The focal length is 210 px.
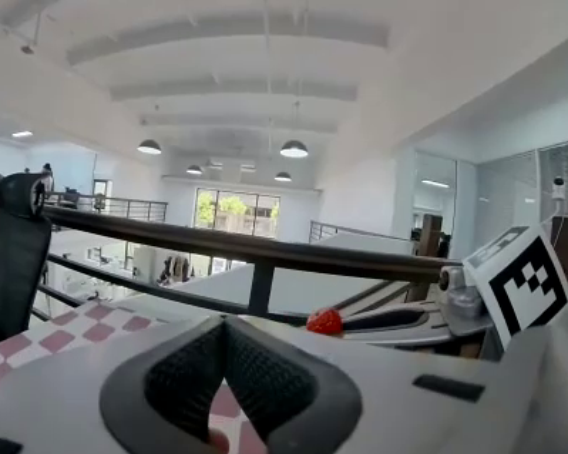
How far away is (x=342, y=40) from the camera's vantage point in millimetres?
2629

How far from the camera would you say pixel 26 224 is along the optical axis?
357mm

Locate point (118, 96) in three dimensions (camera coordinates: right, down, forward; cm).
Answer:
(-363.1, -308.7, 343.9)

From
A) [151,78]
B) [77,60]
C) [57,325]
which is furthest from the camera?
[151,78]

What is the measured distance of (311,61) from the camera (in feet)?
10.495

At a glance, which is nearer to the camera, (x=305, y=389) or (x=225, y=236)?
(x=305, y=389)

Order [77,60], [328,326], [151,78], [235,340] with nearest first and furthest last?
[235,340]
[328,326]
[77,60]
[151,78]

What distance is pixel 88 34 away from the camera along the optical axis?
1722 mm

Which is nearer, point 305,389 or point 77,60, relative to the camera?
point 305,389

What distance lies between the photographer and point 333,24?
2.446m

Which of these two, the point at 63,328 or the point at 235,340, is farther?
the point at 63,328

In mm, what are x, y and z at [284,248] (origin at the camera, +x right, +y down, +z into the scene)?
(1, 63, 643)

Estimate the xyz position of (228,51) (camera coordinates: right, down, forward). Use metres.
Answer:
(-0.757, -2.945, 2.874)

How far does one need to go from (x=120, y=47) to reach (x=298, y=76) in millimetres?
3281

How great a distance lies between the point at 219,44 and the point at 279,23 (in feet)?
3.353

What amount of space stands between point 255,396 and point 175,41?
4127 mm

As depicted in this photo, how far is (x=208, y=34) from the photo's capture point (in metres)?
2.369

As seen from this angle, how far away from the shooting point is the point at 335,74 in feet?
11.624

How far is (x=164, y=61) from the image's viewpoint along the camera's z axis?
286.2 centimetres

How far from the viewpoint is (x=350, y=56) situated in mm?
2996

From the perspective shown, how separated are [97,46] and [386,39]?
189.58 inches

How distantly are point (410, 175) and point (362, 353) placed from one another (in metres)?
3.871

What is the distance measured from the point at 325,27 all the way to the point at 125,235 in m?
3.658
